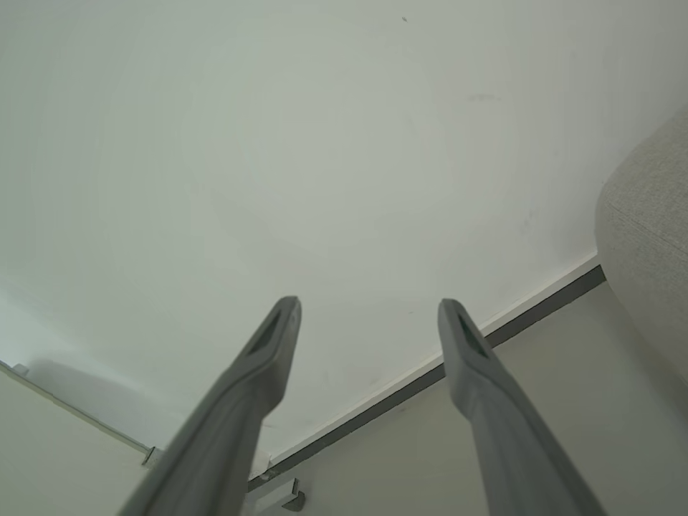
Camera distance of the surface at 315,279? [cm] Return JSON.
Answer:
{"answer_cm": 72.0}
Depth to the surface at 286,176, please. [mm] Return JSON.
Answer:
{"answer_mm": 632}
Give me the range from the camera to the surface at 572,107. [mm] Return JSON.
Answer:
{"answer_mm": 527}
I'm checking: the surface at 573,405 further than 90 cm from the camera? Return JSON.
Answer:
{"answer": false}
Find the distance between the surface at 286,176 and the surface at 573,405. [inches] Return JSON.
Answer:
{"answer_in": 24.3}
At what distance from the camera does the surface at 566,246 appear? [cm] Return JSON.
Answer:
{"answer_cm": 62.7}
